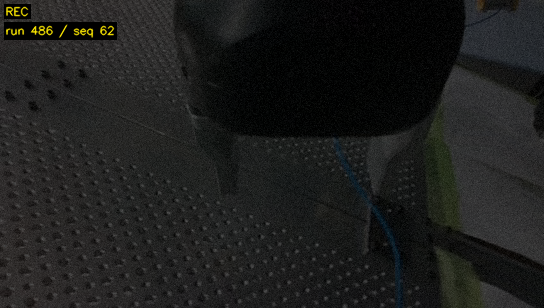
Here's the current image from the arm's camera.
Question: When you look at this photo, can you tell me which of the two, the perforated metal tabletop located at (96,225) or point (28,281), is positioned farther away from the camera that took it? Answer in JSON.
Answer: {"estimate": "perforated metal tabletop located at (96,225)"}

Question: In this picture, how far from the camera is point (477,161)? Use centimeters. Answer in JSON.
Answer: {"estimate_cm": 68.9}

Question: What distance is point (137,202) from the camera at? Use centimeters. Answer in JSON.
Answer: {"estimate_cm": 40.3}

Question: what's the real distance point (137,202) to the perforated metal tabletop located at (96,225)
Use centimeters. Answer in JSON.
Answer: {"estimate_cm": 4.6}

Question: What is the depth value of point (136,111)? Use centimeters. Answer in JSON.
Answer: {"estimate_cm": 50.3}

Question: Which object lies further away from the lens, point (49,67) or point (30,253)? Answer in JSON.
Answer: {"estimate": "point (49,67)"}

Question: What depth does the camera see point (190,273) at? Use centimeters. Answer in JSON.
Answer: {"estimate_cm": 36.3}

